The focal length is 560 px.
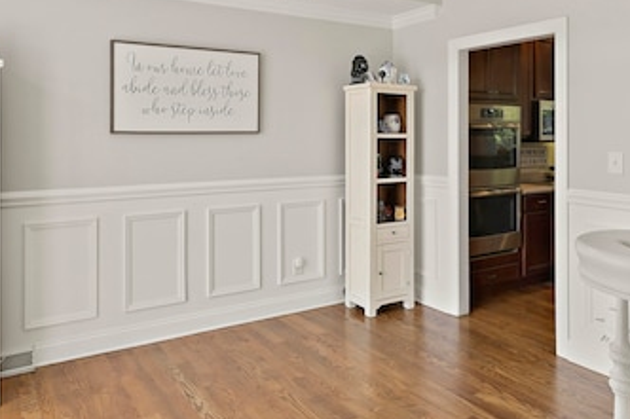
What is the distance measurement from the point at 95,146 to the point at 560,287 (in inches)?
117

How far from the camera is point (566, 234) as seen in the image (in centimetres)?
340

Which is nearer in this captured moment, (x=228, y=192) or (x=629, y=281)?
(x=629, y=281)

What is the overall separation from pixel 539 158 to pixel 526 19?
1954 millimetres

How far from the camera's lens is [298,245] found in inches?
169

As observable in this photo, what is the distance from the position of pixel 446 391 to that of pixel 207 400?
123cm

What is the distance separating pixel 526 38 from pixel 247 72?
189 centimetres

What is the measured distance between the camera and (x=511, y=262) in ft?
16.0

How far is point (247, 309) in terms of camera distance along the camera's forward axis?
412 centimetres

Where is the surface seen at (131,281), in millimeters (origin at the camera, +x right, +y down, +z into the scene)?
(-1159, 435, 3660)

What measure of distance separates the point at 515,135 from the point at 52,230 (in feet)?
12.0

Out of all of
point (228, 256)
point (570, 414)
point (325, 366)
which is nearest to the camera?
point (570, 414)

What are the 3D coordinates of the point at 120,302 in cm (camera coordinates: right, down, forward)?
(-122, 56, 364)

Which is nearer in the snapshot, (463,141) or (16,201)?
(16,201)

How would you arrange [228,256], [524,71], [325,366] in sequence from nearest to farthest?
[325,366] → [228,256] → [524,71]

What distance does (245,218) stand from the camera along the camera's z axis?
4048mm

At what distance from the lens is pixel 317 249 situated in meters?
4.40

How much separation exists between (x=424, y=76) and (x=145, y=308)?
103 inches

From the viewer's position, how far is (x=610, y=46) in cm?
303

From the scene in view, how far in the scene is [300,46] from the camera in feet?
13.5

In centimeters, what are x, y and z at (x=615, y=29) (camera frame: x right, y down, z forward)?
(167, -100, 299)

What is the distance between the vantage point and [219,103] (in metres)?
3.81
